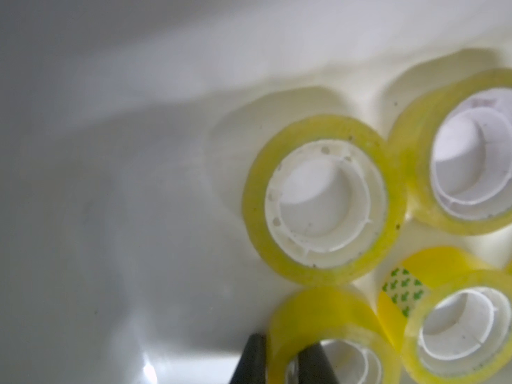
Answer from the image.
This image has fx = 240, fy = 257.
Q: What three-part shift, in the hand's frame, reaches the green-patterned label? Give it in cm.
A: 4.5 cm right, 2.6 cm up and 0.1 cm forward from the fingertips.
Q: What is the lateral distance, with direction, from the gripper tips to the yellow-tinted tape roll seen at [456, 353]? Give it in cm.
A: Maybe 6.7 cm right.
